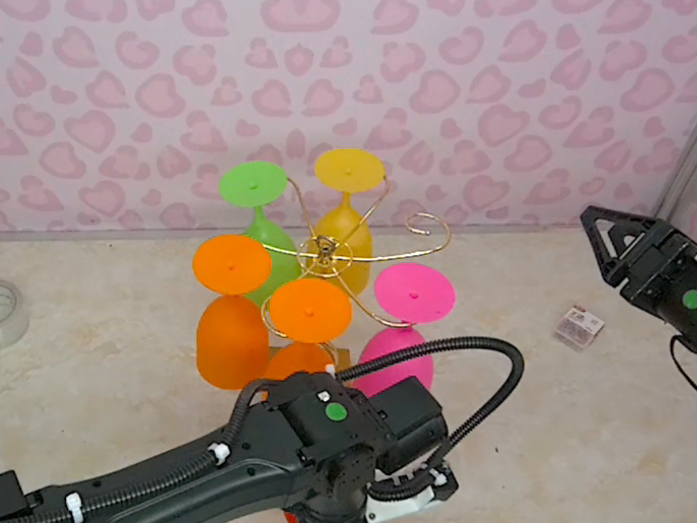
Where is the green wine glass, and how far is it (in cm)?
(258, 185), 82.3 cm
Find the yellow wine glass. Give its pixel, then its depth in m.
(342, 257), 0.766 m
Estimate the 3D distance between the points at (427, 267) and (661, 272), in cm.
20.4
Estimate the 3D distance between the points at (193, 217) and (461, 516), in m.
0.623
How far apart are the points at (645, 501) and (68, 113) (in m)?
0.926
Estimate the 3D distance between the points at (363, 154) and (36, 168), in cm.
50.1
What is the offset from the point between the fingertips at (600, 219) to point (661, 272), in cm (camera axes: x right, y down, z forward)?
0.5, 5.2, -9.7
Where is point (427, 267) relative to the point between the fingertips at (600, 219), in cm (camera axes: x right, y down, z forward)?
-15.1, 4.2, 3.3
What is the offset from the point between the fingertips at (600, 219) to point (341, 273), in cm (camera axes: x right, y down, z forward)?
-23.1, 4.7, 6.2
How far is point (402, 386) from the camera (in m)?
0.614
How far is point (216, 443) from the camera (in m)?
0.507
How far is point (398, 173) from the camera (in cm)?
118.2
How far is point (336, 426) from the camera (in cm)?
53.0
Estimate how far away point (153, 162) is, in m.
1.160
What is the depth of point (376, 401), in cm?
60.6
